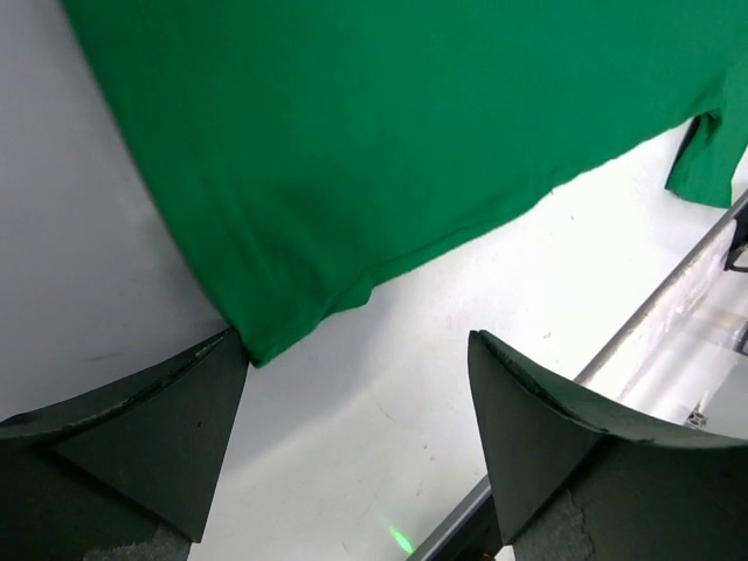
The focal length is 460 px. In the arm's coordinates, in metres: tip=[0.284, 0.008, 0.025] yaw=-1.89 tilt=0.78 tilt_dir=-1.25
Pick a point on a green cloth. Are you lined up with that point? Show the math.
Green cloth: pixel (320, 145)
Where the gripper would land if lowered vertically: (318, 311)
Error right in the picture ≈ 0.004 m
Error up in the picture ≈ 0.057 m
Picture right, in the arm's axes = (cos(yaw), sin(yaw)) = (cos(-1.89), sin(-1.89)) = (-0.314, -0.949)
Picture up, in the arm's axes = (-sin(yaw), cos(yaw)) = (0.949, -0.314)
Move = error right × picture right + error up × picture up = 0.004 × (-0.314, -0.949) + 0.057 × (0.949, -0.314) = (0.053, -0.022) m
Goal = tip + move = (0.284, 0.008) + (0.053, -0.022) = (0.337, -0.014) m
Distance to move = √(0.053² + (-0.022)²) = 0.057 m
Lined up (within 0.02 m)? 0.057 ≥ 0.02, so no
